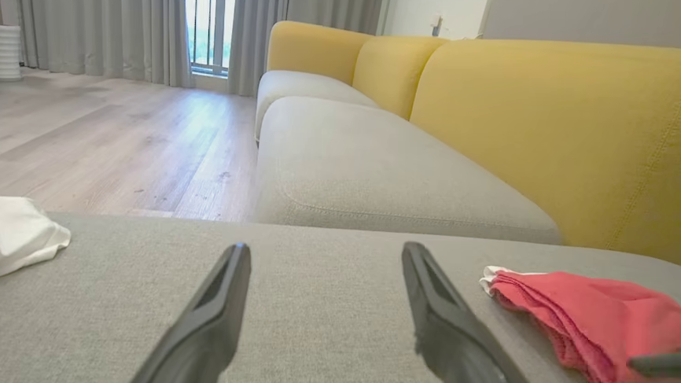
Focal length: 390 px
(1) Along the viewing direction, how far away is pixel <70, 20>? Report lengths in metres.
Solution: 3.18 metres or so.
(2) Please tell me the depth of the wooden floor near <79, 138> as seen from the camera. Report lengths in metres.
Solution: 1.75 metres, roughly.
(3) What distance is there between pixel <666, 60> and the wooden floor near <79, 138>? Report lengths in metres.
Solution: Just about 2.08 metres.
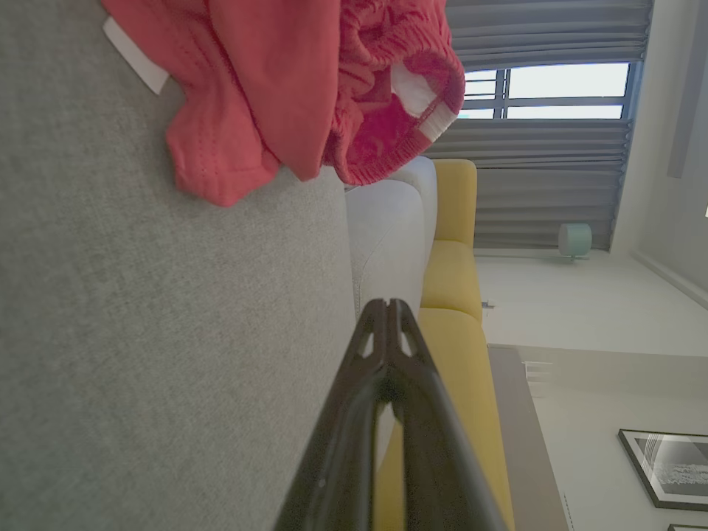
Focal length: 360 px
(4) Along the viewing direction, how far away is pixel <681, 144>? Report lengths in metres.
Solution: 2.74 metres or so.
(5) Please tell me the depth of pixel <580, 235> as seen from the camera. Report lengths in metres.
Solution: 2.97 metres, roughly.
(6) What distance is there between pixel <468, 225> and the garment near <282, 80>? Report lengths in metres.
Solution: Just about 2.84 metres.
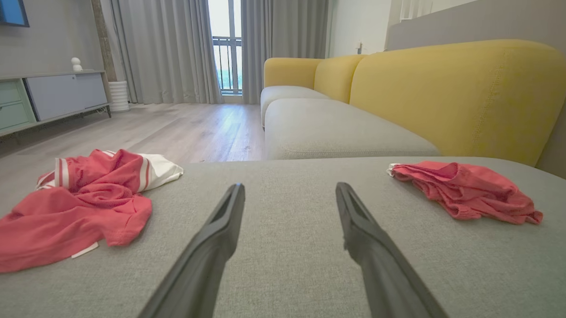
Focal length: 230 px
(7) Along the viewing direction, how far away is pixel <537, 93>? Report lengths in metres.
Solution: 0.63 metres or so.
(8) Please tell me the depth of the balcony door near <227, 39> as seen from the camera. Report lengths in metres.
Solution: 3.60 metres, roughly.
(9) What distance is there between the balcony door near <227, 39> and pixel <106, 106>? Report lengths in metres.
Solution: Just about 1.95 metres.
